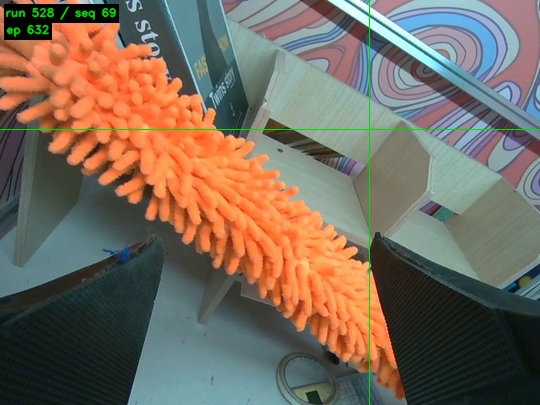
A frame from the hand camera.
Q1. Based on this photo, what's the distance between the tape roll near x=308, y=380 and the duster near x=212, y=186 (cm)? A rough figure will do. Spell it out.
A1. forty-one centimetres

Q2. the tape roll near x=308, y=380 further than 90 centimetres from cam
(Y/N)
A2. N

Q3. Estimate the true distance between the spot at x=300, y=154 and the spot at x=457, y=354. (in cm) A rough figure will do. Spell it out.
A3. forty-one centimetres

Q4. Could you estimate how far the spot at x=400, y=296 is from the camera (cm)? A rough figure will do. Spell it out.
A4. eleven centimetres

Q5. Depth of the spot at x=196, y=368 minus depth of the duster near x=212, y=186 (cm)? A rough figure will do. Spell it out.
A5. twenty-two centimetres

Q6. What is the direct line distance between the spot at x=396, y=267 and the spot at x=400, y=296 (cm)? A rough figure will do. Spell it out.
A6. one centimetre

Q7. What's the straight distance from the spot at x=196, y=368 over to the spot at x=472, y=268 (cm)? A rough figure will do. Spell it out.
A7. forty-one centimetres

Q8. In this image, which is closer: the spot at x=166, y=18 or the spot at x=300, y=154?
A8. the spot at x=166, y=18

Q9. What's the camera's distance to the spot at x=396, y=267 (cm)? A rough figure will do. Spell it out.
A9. twelve centimetres

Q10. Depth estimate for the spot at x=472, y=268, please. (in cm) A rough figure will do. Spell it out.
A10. forty-seven centimetres

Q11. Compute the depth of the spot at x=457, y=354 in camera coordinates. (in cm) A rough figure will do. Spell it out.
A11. eight centimetres

